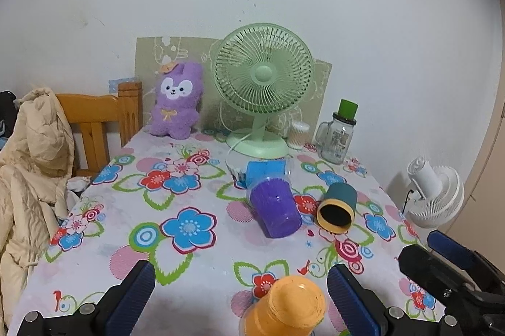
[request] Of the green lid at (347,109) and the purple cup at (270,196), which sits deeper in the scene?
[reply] green lid
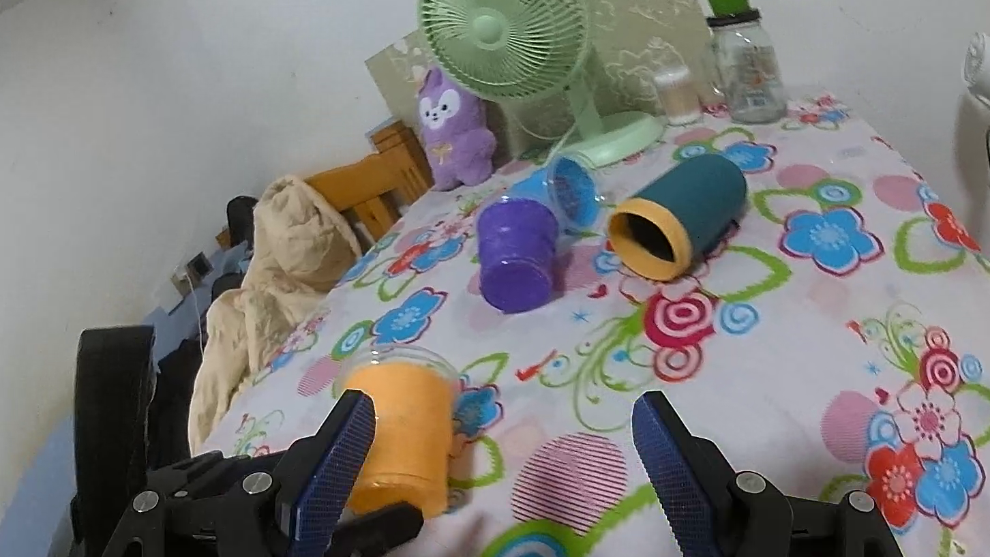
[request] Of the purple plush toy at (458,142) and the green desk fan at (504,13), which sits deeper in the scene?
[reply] purple plush toy
